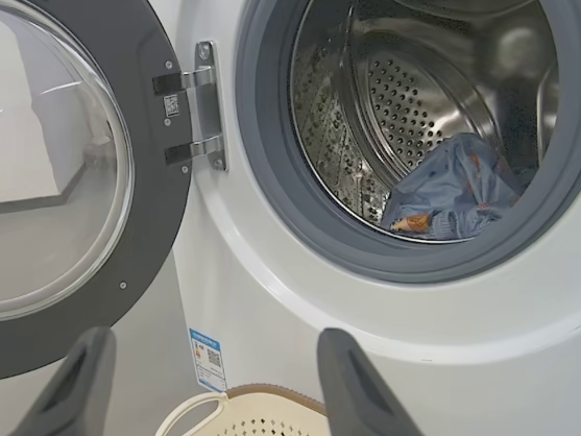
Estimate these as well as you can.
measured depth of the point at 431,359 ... 0.501 m
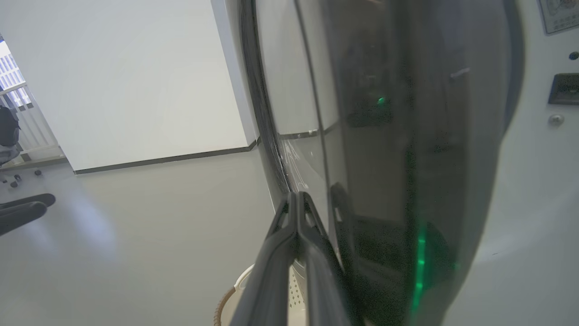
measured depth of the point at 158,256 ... 0.728 m
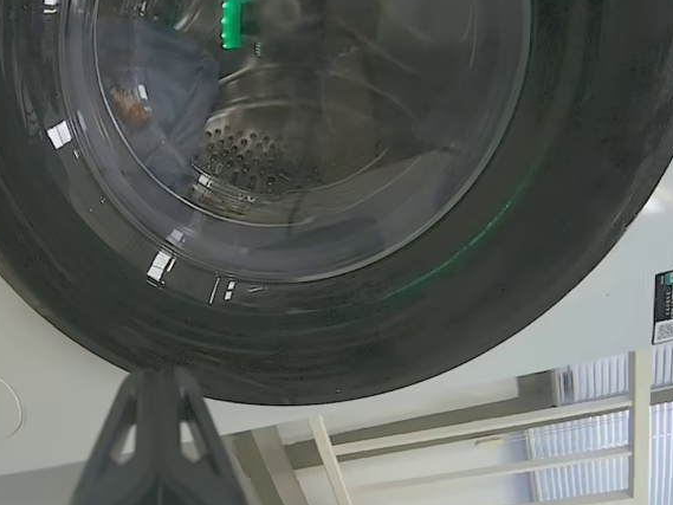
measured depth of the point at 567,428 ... 1.552 m
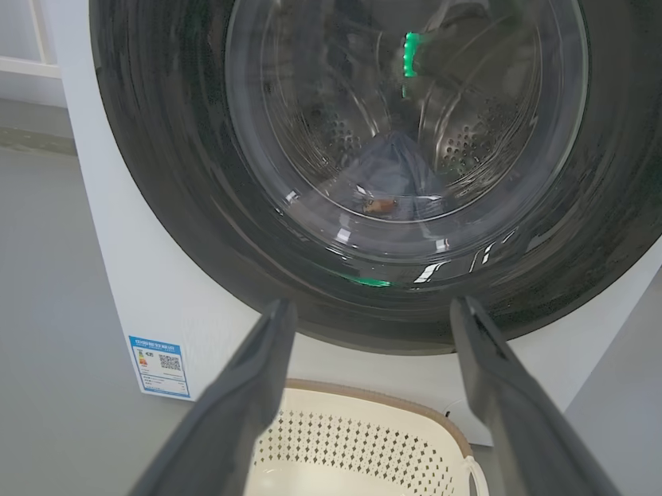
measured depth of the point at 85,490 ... 0.489 m
